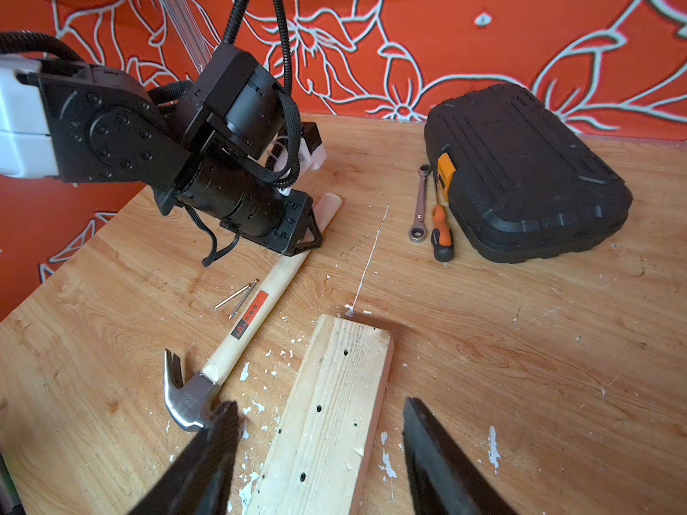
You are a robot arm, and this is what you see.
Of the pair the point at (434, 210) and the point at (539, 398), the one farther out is the point at (434, 210).
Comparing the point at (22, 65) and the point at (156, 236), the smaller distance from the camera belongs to the point at (22, 65).
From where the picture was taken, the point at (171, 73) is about 25.2 inches away.
